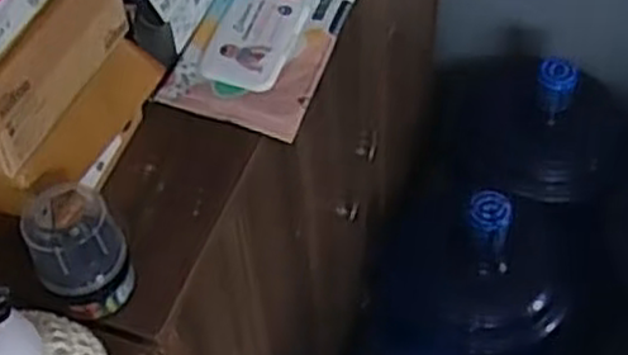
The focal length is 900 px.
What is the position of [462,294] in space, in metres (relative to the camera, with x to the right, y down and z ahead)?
(0.194, 0.153, 1.185)

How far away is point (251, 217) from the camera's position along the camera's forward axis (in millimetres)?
682

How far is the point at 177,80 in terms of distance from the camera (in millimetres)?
678

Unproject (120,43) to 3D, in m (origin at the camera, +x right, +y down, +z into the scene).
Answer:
(-0.128, -0.089, 0.595)

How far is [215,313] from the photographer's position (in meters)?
0.663

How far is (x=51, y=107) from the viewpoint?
543mm

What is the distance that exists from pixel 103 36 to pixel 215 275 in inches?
7.30

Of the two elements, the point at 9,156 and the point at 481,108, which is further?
the point at 481,108

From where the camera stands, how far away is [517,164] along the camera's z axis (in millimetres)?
1299

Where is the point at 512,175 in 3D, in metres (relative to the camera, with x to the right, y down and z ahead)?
(0.280, -0.003, 1.289)

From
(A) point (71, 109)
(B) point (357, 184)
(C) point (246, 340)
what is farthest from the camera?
(B) point (357, 184)

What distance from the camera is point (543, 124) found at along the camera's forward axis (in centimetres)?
130.7

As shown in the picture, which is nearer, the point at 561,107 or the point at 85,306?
the point at 85,306

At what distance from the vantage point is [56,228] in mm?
510

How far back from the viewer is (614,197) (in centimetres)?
115.5

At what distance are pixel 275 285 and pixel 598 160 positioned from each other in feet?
2.118

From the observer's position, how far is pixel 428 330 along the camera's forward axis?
45.82 inches

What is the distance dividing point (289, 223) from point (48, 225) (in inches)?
12.12

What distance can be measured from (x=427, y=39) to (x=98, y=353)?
79.9 centimetres

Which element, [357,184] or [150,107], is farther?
[357,184]

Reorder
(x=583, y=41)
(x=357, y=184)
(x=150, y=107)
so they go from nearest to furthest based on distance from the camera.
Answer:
(x=150, y=107)
(x=357, y=184)
(x=583, y=41)

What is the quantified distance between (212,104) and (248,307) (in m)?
0.179

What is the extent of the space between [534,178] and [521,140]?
0.067 metres
